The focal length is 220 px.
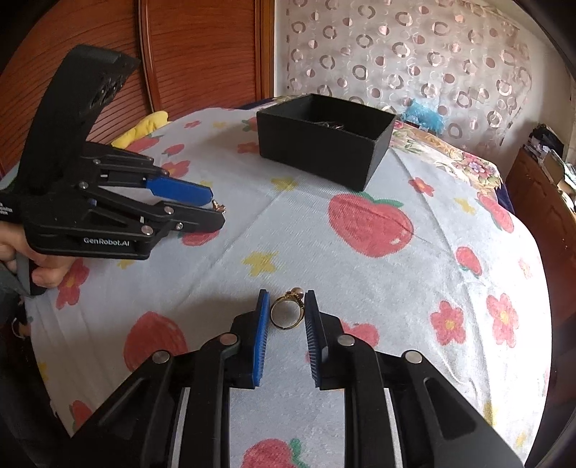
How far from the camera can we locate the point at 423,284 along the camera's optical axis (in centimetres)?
14.0

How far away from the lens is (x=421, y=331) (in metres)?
0.118

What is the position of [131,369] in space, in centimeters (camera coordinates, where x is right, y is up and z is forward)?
(-9.9, -8.0, 9.8)

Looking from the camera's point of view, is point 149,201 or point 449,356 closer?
point 449,356

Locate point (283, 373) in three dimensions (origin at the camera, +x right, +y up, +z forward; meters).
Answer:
(-0.002, -0.072, 0.106)

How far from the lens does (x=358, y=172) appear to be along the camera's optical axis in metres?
0.191

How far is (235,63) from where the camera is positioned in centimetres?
87.6

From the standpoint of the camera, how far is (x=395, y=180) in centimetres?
22.2

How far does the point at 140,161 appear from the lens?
5.70 inches

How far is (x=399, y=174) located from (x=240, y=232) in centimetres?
19.6

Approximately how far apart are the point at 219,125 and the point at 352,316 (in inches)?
13.55

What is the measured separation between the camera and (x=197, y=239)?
0.166 meters

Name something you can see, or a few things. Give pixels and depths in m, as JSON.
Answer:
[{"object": "pearl", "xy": [286, 312], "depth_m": 0.127}, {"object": "black open box", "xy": [324, 140], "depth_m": 0.186}]

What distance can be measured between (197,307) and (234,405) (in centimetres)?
6.6

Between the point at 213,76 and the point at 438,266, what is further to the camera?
the point at 213,76

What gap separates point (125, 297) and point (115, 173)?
0.312 feet

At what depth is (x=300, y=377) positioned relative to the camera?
10.5 centimetres

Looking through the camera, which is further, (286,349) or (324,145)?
(324,145)
